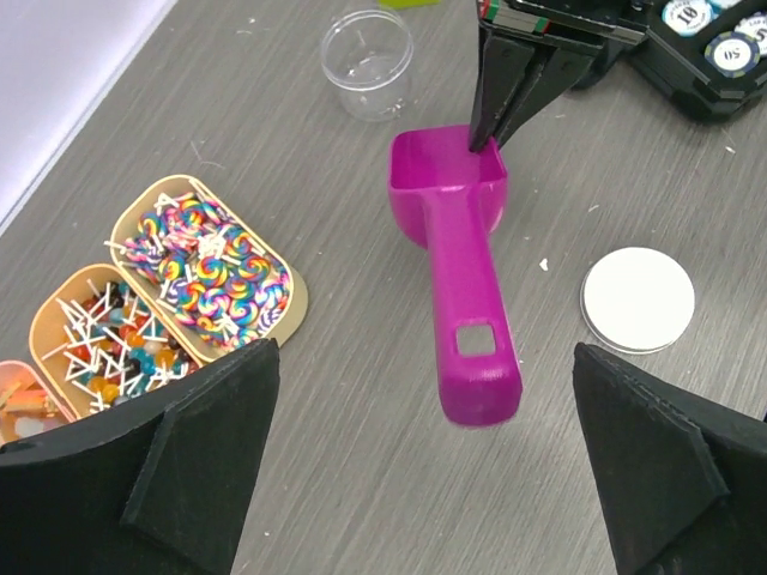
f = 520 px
1. how far ahead along the gripper direction is the candies
Give it in m.
0.219
2. how far sideways is the white round lid from the tool tip
Give it in m. Count right as positive.
0.161
3. What side-to-side motion aligns the claw with the magenta scoop in m? Positive means right.
0.012
4. How far forward, along the gripper's axis, is the magenta scoop from the tips of the jaws in m?
0.024
5. By how much should the gripper move forward to bring its tips level with the white round lid in m?
0.167
6. How far left or right of the fingertips is the candies in m? Use signs: + is right.
-0.190
